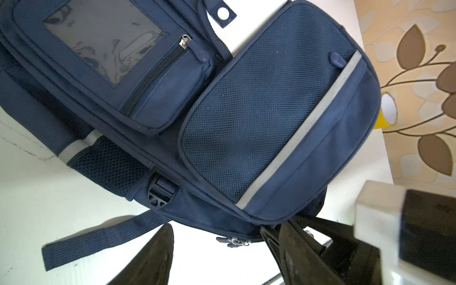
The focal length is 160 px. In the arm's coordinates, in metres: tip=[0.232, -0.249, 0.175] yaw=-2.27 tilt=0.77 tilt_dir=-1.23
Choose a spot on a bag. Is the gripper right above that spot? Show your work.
Bag: at (227, 141)
Going straight down, the gripper lands at: (189, 203)
Gap right in the picture ≈ 0.024 m
Gap up in the picture ≈ 0.060 m
Picture right, in the arm's axes = (cos(yaw), sin(yaw)) = (cos(-2.27), sin(-2.27)) = (-0.644, -0.765)
Picture up, in the arm's axes = (-sin(yaw), cos(yaw)) = (0.765, -0.644)
Move = gap right × picture right + gap up × picture up = 0.024 × (-0.644, -0.765) + 0.060 × (0.765, -0.644) = (0.030, -0.057) m
Goal = tip + move = (0.232, -0.249) + (0.030, -0.057) = (0.262, -0.306) m
Distance to move = √(0.030² + (-0.057)²) = 0.064 m
Lined up (within 0.02 m)? 0.064 ≥ 0.02, so no
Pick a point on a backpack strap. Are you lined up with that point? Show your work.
Backpack strap: at (60, 252)
Going straight down, the gripper lands at: (189, 203)
Gap right in the picture ≈ -0.126 m
Gap up in the picture ≈ -0.049 m
Picture right, in the arm's axes = (cos(yaw), sin(yaw)) = (cos(-2.27), sin(-2.27)) = (-0.644, -0.765)
Picture up, in the arm's axes = (-sin(yaw), cos(yaw)) = (0.765, -0.644)
Move = gap right × picture right + gap up × picture up = -0.126 × (-0.644, -0.765) + (-0.049) × (0.765, -0.644) = (0.044, 0.128) m
Goal = tip + move = (0.232, -0.249) + (0.044, 0.128) = (0.276, -0.121) m
Distance to move = √(0.044² + 0.128²) = 0.135 m
Lined up (within 0.02 m)? 0.135 ≥ 0.02, so no
